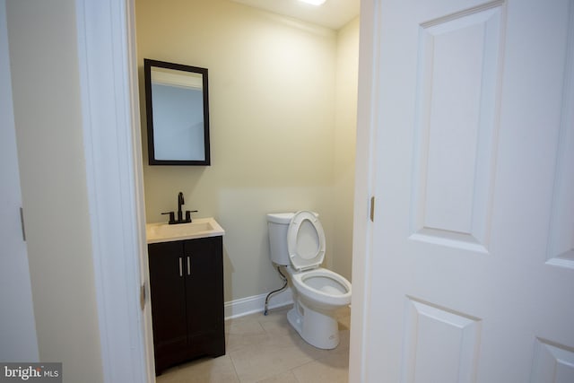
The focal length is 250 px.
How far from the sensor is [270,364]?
1.65 metres

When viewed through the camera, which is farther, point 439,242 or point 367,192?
point 367,192

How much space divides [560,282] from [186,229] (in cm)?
189

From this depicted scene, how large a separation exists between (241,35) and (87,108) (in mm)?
1857

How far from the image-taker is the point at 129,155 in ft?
1.96

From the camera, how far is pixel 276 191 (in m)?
2.31

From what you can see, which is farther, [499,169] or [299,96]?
[299,96]

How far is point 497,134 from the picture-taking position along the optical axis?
2.09 feet

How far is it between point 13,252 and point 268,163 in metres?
1.80

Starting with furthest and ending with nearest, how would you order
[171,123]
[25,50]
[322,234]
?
[322,234], [171,123], [25,50]

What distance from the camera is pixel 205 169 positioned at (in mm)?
2016

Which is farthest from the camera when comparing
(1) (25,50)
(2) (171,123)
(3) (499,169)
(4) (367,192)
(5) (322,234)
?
(5) (322,234)

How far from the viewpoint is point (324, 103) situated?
8.07ft

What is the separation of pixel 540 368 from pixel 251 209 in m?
1.88

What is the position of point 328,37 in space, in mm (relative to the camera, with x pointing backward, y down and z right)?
(-2389, -1498, 405)

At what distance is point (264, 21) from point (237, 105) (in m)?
0.76

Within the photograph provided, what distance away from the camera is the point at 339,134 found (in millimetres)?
2475

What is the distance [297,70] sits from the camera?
229cm

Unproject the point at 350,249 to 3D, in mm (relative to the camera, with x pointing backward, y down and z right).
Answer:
(-2312, 548, 594)

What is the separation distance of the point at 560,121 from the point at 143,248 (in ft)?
3.52

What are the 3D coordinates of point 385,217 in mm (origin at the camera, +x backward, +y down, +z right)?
(-844, 89, 337)

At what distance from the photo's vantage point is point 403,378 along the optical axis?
0.84 m

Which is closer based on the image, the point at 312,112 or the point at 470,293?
the point at 470,293
